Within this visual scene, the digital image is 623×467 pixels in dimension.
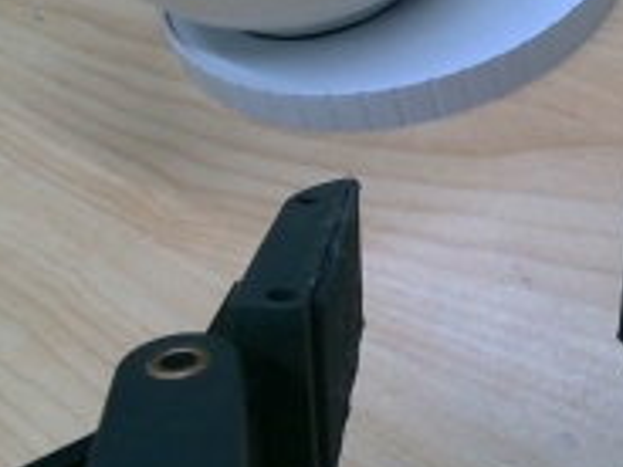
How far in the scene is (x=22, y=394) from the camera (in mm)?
200

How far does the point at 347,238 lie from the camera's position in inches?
3.81

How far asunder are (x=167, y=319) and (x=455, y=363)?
7.8 cm

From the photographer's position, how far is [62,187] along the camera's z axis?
0.806 ft

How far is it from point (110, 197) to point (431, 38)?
0.109m

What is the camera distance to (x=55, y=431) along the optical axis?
0.191 meters

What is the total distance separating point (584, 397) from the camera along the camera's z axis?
15.4 cm

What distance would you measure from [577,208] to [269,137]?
9.8cm

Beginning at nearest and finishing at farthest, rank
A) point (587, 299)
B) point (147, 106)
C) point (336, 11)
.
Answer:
1. point (587, 299)
2. point (336, 11)
3. point (147, 106)

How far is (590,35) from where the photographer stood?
0.217 meters

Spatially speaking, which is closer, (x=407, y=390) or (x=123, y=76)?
(x=407, y=390)

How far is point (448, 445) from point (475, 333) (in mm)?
27

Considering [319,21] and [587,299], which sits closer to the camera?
[587,299]

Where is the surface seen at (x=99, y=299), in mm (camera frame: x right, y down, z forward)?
(-56, 18, 212)

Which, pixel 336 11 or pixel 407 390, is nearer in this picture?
pixel 407 390

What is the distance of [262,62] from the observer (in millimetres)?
234

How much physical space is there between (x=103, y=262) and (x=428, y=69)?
10.8 centimetres

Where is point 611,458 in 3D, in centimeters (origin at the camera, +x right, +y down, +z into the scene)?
(6.2, 4.7, 14.4)

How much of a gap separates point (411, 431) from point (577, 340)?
43 mm

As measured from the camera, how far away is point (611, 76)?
20.6 cm

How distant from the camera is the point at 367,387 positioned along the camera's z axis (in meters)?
0.171

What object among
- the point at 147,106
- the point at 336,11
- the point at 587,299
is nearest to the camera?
the point at 587,299

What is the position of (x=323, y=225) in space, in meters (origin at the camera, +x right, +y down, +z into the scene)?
(0.002, -0.001, 0.095)
